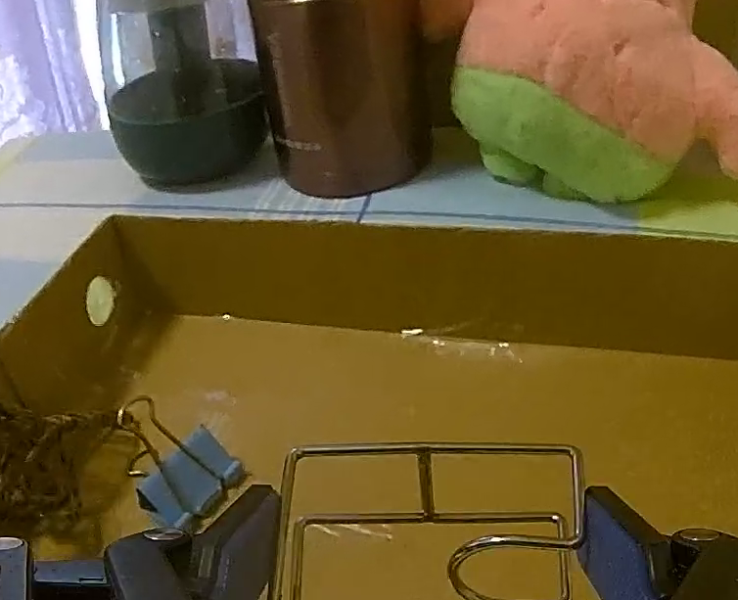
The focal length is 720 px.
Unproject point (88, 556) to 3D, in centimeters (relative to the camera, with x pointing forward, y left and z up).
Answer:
(26.9, 11.5, -10.2)

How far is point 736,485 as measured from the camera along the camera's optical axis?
0.260 meters

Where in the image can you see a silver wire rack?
(437,511)

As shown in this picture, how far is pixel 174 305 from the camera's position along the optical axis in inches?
15.30

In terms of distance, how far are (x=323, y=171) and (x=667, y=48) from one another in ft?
0.755

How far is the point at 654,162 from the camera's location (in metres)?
0.400

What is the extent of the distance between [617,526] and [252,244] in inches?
10.71

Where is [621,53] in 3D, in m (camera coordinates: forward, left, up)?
(0.373, -0.137, 0.138)

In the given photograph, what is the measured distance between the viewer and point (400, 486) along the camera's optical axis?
0.286 m

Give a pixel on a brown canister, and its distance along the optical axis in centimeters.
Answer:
(335, 40), 43.1 centimeters

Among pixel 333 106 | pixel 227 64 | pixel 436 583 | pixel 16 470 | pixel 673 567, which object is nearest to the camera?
pixel 673 567

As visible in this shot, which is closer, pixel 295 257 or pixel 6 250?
pixel 295 257

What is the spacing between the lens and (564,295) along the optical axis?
0.322 meters

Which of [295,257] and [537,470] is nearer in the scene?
[537,470]

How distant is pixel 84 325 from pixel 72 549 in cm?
11.6

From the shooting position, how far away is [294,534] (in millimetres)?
271

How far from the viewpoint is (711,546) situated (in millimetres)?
86

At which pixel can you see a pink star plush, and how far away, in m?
(606, 40), 0.371 m

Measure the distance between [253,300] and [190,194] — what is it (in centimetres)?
17.3

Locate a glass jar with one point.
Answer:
(181,67)

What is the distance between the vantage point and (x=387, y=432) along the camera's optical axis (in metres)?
0.309
